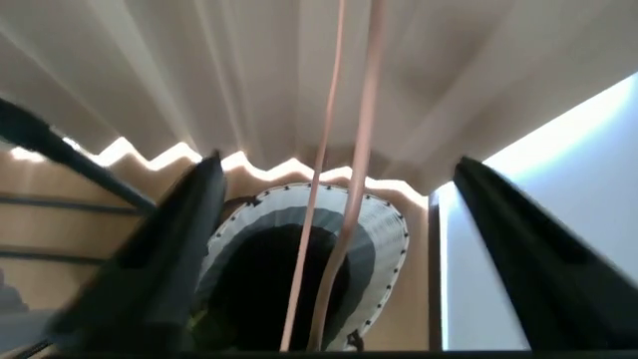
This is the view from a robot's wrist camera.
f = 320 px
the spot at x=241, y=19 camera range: 51.2 cm.
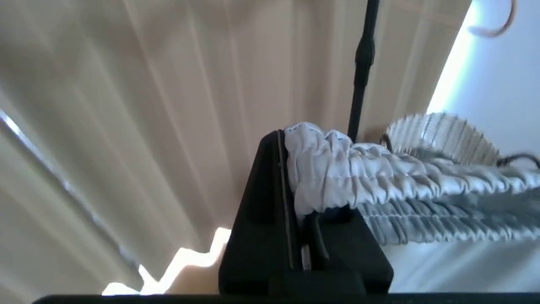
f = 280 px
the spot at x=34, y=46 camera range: 48.4 cm.
